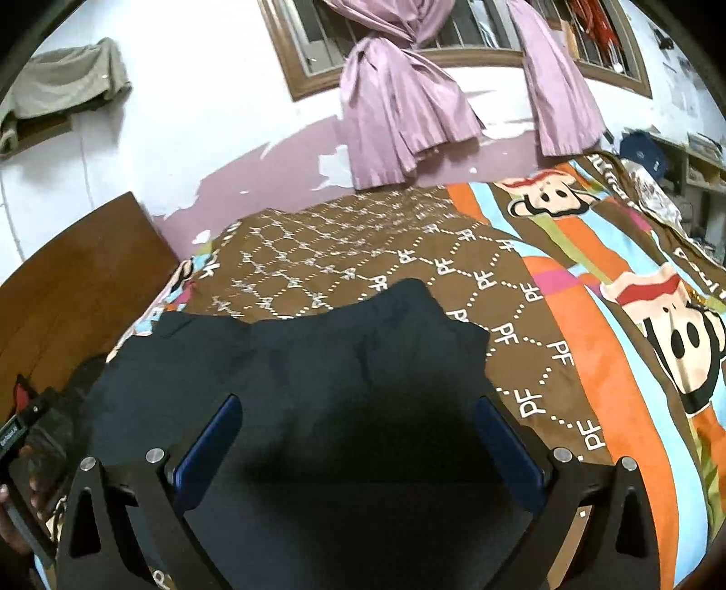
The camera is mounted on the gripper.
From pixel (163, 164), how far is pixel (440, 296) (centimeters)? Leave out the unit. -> 125.5
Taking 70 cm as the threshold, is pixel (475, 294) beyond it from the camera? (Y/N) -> N.
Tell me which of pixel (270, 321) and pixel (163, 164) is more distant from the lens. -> pixel (163, 164)
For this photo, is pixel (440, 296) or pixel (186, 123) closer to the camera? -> pixel (440, 296)
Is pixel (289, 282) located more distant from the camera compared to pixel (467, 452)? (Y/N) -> Y.
